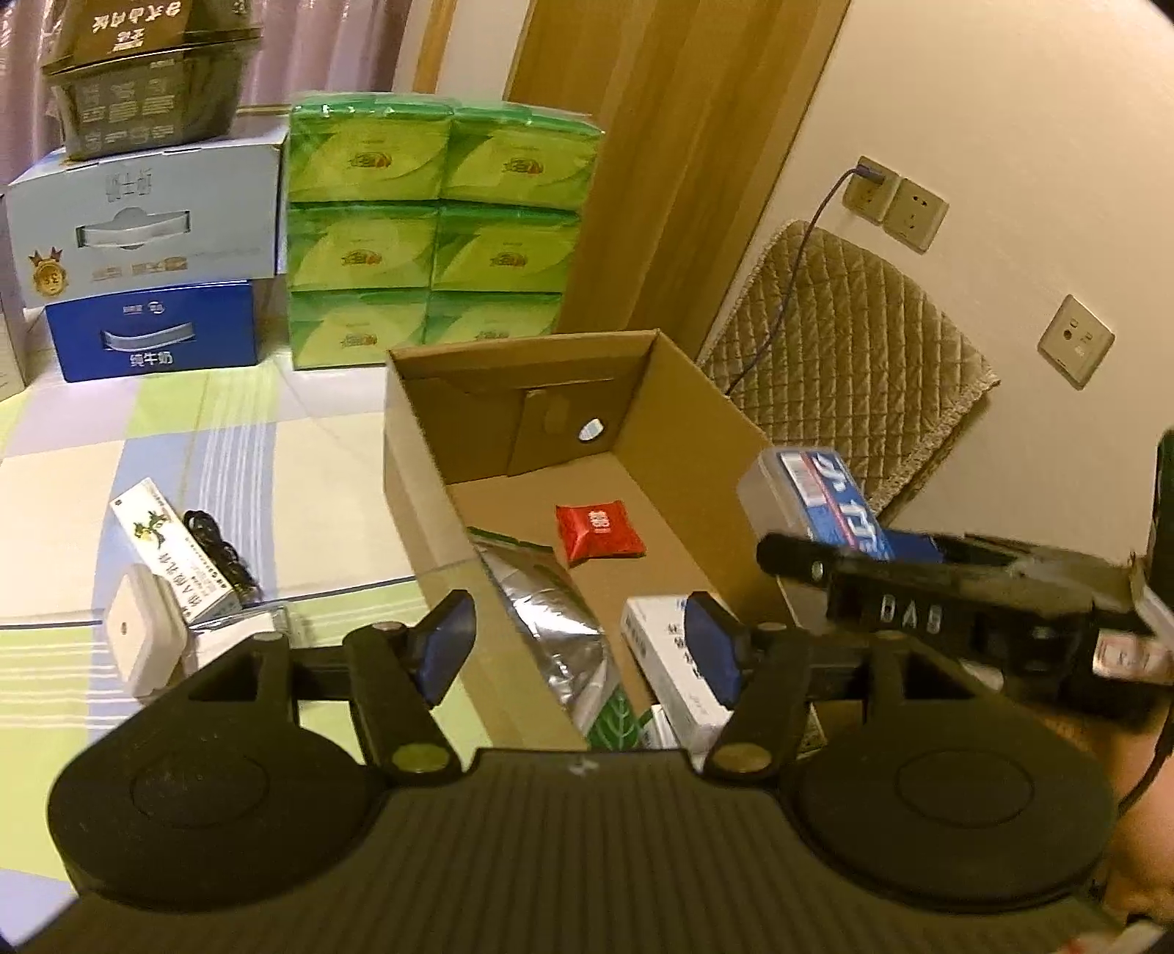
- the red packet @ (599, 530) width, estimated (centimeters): 5.7
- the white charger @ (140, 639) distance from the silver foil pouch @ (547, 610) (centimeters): 23.8
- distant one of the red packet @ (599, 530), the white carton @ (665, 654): red packet
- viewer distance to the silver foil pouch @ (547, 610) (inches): 12.1
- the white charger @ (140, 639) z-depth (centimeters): 21.1
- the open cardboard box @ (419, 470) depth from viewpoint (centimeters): 27.8
